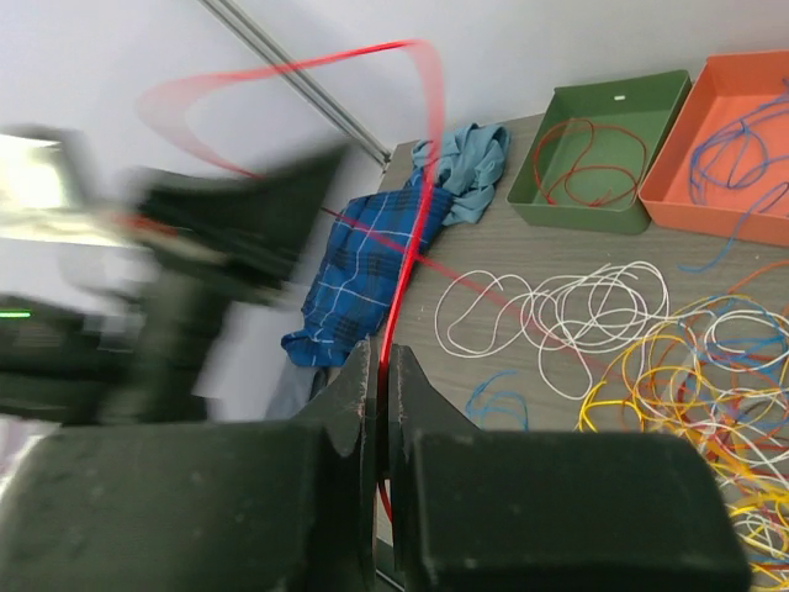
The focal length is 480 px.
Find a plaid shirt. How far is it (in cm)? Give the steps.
Pixel: (351, 292)
Endpoints: (317, 365), (394, 192)
Size in the image = sqrt((394 - 317)**2 + (365 - 192)**2) = 189 px
Physical size ~ 33.3 cm
Distance from the camera = focal length * physical size / size in the image = 480 * 33.3 / 189 = 84.6 cm
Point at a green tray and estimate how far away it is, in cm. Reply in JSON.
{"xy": [642, 105], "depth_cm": 65.2}
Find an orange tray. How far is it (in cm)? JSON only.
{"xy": [735, 83], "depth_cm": 56.9}
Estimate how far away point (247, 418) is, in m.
0.917
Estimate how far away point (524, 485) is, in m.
0.032
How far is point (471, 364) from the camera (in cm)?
67.1
